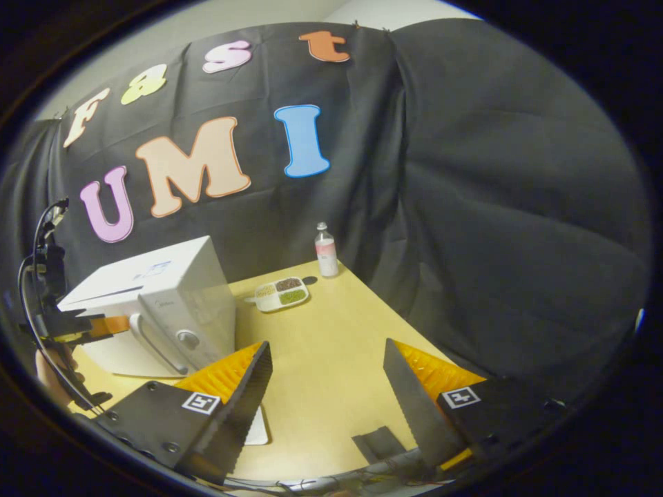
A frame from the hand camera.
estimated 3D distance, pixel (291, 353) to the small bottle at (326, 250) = 0.361 meters
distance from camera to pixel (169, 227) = 0.619 meters
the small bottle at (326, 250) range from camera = 0.672 meters
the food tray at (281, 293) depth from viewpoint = 0.650 meters
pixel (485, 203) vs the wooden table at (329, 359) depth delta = 0.149 meters
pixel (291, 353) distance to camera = 0.425 meters
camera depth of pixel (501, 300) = 0.552 meters
